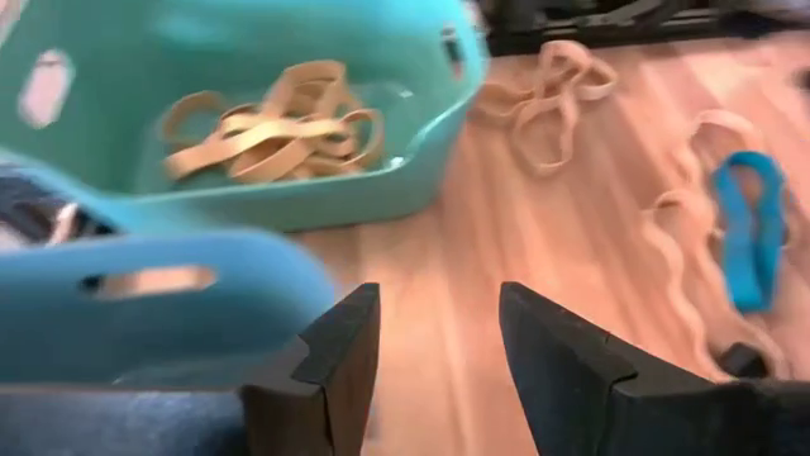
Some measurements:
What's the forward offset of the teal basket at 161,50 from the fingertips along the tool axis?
26.5 centimeters

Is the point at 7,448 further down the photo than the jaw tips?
Yes

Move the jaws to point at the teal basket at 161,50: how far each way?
Left by 21.3 centimeters / up by 8.2 centimeters

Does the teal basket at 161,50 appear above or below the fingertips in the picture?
Above

